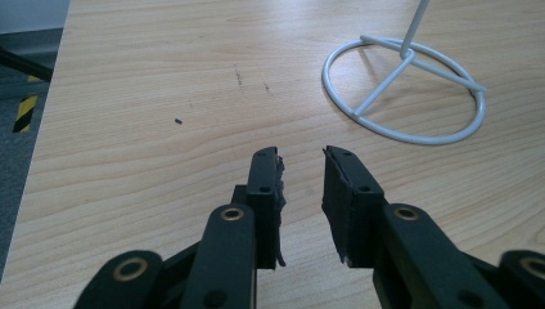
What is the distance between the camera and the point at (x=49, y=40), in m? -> 1.347 m
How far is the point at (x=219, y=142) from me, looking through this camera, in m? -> 0.198 m
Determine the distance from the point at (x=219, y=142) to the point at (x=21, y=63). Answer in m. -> 1.390 m
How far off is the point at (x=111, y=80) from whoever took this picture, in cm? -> 23.4 cm
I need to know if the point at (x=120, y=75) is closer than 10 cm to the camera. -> no
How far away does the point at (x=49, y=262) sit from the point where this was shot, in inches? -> 5.7 in
